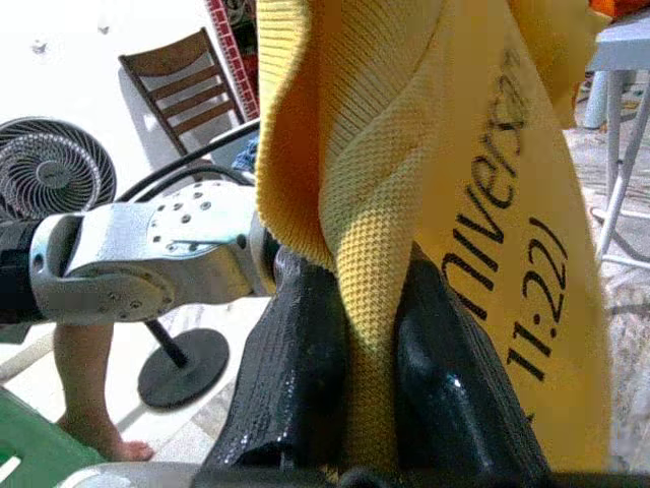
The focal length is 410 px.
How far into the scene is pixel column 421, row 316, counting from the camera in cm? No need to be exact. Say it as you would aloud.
six centimetres

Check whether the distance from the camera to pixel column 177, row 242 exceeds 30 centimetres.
no

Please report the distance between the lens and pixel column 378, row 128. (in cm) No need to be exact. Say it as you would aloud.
seven centimetres

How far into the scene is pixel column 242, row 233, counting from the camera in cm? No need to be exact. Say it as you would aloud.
twenty-one centimetres

